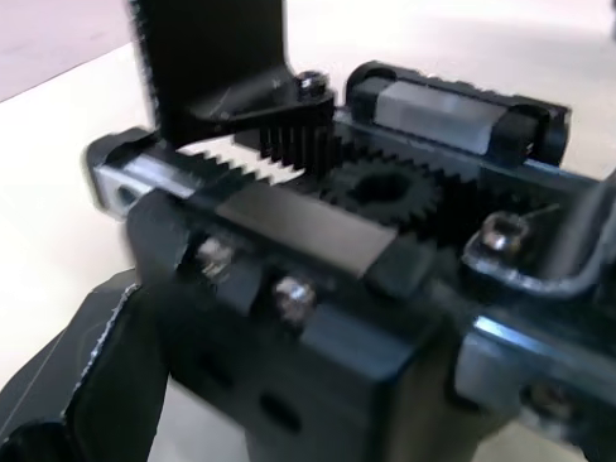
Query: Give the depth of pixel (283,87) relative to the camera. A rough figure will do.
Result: approximately 0.08 meters
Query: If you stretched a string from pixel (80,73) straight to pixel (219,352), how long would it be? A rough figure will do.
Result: approximately 0.24 meters
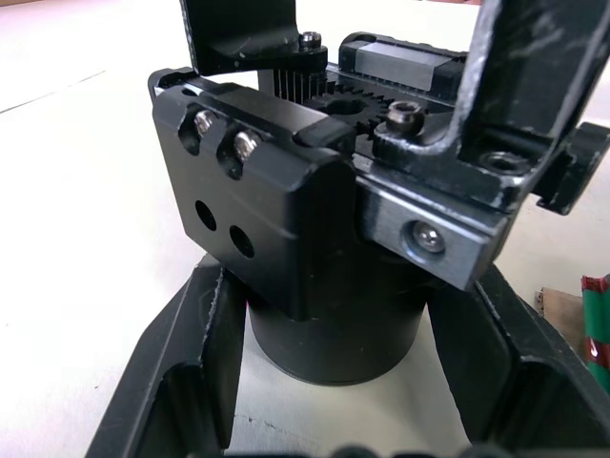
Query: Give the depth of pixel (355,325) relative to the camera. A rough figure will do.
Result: approximately 0.07 meters
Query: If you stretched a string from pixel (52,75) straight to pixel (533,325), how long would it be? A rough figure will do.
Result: approximately 0.28 meters
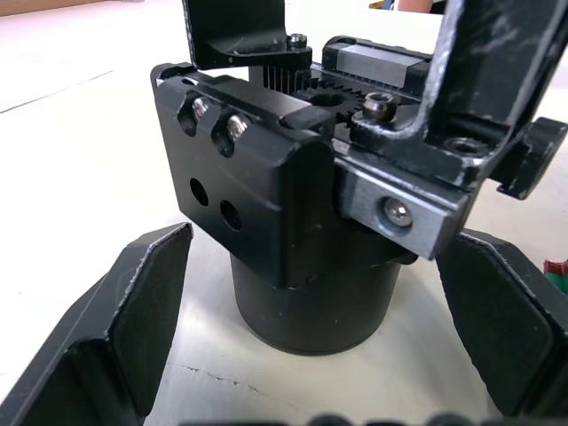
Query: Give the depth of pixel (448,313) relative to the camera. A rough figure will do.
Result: approximately 0.10 meters
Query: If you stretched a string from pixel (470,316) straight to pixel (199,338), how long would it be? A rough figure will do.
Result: approximately 0.07 meters
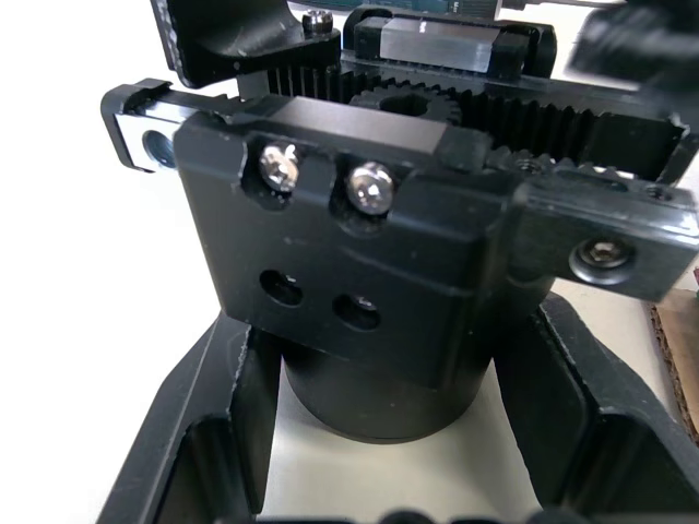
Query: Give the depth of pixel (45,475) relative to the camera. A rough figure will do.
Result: approximately 0.08 meters
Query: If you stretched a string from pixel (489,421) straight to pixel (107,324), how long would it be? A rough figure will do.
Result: approximately 0.09 meters
